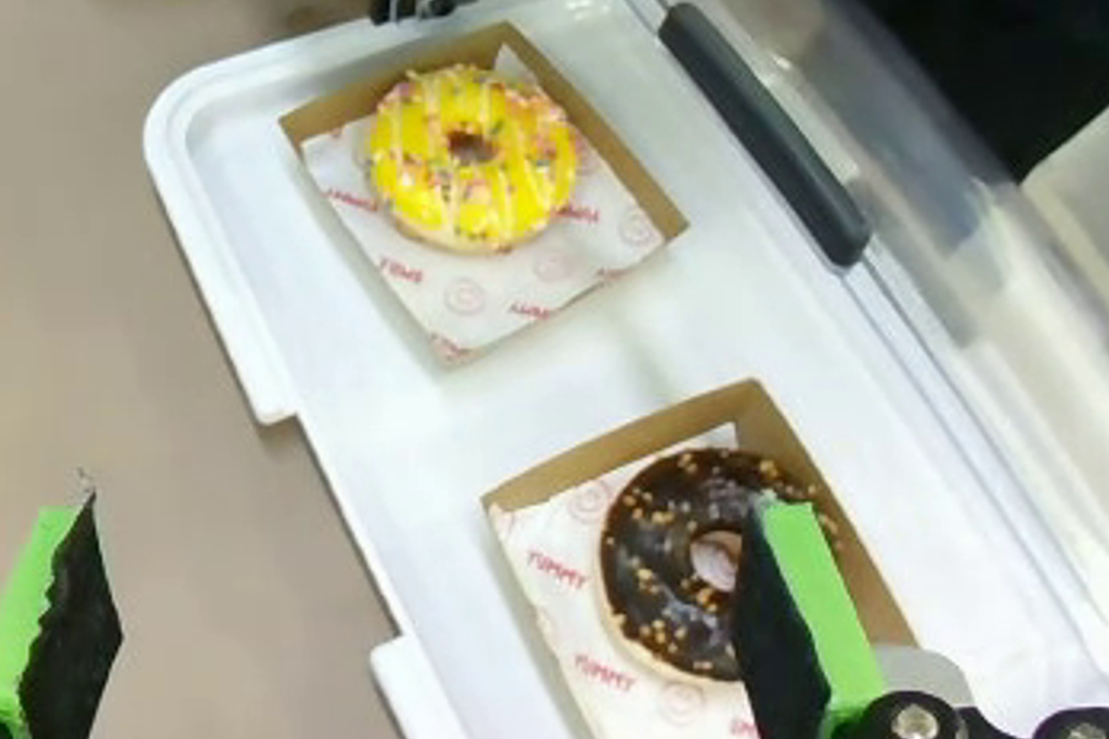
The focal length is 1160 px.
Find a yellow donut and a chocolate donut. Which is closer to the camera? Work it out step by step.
Yellow donut: pixel (471, 151), depth ~ 51.0 cm
Chocolate donut: pixel (698, 491), depth ~ 42.3 cm
Compare the depths: 42.3 < 51.0
Closer: chocolate donut
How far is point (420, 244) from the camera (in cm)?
50.9
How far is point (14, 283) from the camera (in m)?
0.496
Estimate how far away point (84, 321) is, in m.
0.487
